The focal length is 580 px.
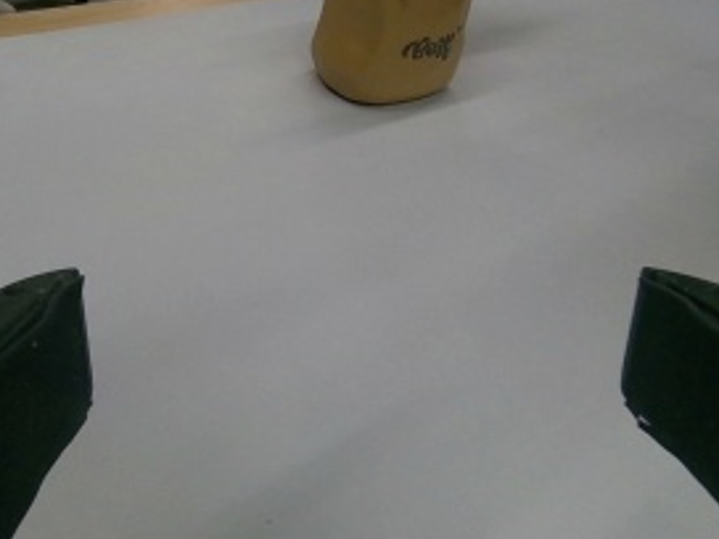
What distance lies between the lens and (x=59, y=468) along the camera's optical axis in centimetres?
14.7

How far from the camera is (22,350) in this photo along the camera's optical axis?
6.6cm

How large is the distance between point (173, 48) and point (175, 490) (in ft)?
0.928

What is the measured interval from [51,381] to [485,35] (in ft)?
1.356

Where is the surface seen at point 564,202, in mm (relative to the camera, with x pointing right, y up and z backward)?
(93, 31, -276)

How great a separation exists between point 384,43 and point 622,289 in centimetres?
16.2

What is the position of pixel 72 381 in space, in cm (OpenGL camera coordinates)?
(-4.1, -1.6, -7.8)

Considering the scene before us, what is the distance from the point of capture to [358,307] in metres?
0.207

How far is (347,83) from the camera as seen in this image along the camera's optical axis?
0.308 meters

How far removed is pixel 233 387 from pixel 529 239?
14.2 cm

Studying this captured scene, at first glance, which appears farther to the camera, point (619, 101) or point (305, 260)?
point (619, 101)

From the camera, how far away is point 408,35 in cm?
29.2

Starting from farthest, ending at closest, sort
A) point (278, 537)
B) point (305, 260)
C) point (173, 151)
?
point (173, 151) > point (305, 260) > point (278, 537)

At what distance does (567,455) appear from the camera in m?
0.177

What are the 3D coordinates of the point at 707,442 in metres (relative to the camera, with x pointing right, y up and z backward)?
(0.043, -0.022, -0.078)

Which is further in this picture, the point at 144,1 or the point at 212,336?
the point at 144,1

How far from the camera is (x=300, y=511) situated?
151mm

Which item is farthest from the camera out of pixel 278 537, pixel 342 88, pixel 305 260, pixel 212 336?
pixel 342 88

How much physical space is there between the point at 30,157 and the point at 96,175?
0.034m

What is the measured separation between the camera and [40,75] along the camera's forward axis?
0.298 metres

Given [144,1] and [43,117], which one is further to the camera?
[144,1]

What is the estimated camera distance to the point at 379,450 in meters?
0.168

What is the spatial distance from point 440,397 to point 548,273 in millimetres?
81
